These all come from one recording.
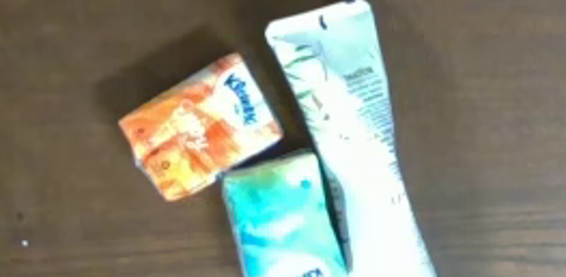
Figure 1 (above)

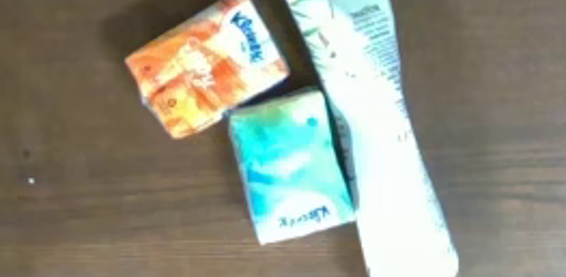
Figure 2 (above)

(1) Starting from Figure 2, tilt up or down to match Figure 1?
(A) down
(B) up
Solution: B
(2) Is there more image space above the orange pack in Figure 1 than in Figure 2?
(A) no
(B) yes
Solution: B
